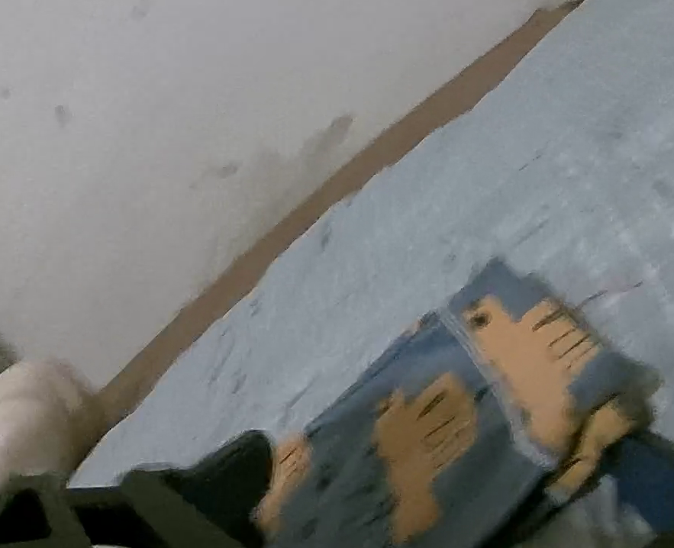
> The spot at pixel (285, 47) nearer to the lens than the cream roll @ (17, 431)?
no
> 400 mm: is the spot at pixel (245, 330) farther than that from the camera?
yes
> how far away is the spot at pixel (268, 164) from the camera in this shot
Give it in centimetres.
155.6 cm.
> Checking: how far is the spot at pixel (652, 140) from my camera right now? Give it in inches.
It's roughly 8.9 in from the lens.
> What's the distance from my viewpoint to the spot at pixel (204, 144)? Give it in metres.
I'd estimate 1.553 m.
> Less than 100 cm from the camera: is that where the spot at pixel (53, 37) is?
no
